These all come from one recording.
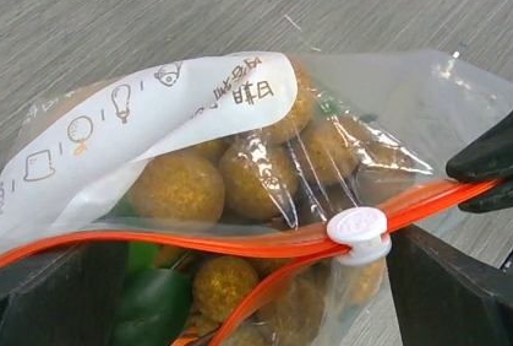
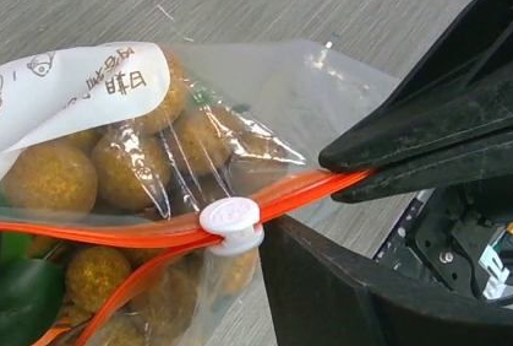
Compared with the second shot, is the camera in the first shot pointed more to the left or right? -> left
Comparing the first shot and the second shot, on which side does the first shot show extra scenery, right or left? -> left
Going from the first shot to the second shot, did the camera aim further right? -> yes
